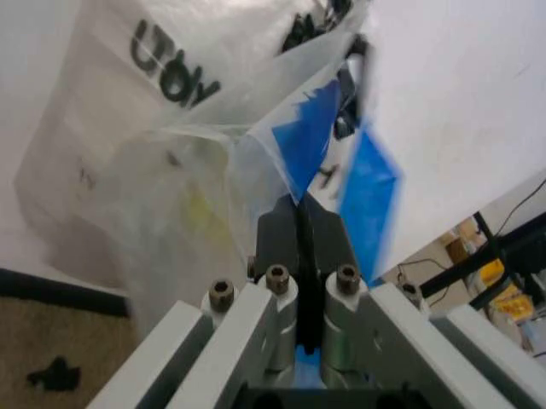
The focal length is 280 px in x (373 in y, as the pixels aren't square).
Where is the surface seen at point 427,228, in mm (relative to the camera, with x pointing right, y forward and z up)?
(327, 579, -35)

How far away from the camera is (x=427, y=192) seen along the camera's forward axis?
495 millimetres

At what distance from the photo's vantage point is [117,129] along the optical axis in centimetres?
27.1

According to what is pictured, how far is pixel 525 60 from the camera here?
0.350m

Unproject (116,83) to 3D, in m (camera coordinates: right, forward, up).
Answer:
(-0.141, 0.250, 0.084)

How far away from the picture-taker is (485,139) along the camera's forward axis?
432 millimetres

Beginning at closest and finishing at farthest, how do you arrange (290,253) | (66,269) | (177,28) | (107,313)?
(290,253) < (177,28) < (66,269) < (107,313)

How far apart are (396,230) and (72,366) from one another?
2.043 feet

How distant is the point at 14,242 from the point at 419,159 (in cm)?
59.8

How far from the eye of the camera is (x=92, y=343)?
19.79 inches

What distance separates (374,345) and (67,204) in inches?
13.78

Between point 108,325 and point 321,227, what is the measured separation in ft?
1.848

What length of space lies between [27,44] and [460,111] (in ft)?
1.629

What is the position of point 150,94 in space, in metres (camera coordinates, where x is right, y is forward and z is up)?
(-0.112, 0.256, 0.078)

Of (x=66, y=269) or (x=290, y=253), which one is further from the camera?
(x=66, y=269)

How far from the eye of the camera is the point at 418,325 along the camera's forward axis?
6.6 centimetres

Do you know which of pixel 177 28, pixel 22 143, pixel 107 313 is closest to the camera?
pixel 177 28

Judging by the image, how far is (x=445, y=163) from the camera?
0.452 metres

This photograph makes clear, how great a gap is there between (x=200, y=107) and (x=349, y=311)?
22.9 centimetres

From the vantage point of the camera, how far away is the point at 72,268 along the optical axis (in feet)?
1.444

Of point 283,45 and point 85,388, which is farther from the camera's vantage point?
point 85,388

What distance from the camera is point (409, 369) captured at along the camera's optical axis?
0.212 feet

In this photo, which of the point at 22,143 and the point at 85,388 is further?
the point at 85,388
